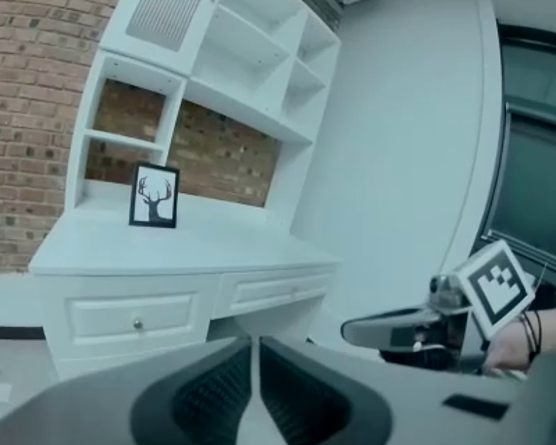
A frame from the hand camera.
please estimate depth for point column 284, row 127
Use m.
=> Around 0.955 m.
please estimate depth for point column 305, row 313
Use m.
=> Around 1.007 m.
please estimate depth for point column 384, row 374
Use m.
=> Around 0.064 m.
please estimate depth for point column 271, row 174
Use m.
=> Around 1.384 m.
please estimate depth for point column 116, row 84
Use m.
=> Around 0.648 m.
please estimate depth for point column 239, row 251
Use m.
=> Around 0.628 m.
